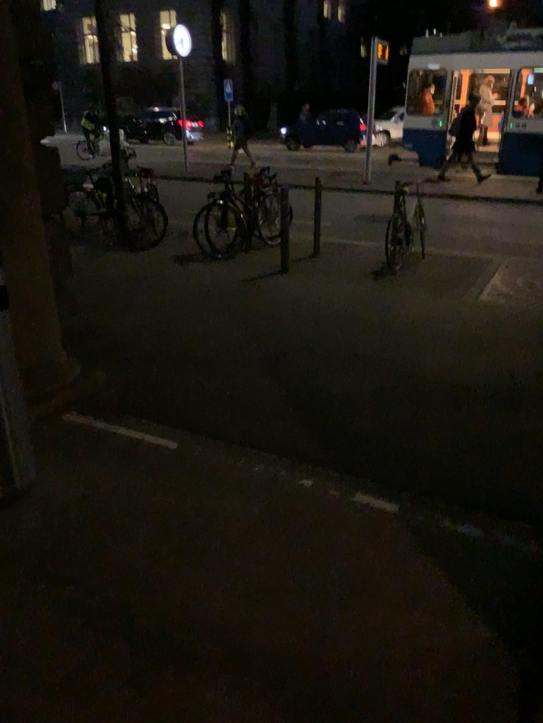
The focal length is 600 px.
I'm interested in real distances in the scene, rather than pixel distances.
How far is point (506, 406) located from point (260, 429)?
152 centimetres

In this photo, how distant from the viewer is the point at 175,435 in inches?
118

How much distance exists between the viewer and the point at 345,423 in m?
3.39

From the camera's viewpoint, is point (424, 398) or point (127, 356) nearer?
point (424, 398)

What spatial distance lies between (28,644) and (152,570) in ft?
1.44

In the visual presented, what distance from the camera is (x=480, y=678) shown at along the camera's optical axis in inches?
65.3

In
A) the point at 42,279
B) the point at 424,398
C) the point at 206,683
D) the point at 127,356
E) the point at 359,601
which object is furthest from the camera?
the point at 127,356

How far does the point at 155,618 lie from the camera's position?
6.11ft

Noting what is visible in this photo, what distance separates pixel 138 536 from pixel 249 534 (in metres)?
0.41

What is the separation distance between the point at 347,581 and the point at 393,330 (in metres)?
3.14

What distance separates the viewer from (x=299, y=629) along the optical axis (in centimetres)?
183

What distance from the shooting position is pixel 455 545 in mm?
2197

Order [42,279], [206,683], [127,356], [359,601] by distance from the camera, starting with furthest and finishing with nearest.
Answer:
[127,356], [42,279], [359,601], [206,683]

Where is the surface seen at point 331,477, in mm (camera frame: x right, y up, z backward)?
(271, -556, -2684)

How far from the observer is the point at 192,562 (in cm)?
210

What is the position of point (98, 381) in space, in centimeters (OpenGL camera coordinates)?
(-98, -16, -343)

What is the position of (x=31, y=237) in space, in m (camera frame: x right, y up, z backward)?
(-1.18, 0.57, -2.95)

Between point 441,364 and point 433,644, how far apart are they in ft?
8.86

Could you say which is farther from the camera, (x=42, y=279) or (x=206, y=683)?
(x=42, y=279)

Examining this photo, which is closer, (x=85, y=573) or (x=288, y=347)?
(x=85, y=573)

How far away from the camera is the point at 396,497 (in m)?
2.56

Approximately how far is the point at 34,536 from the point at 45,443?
0.70 m

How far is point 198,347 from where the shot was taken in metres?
4.48
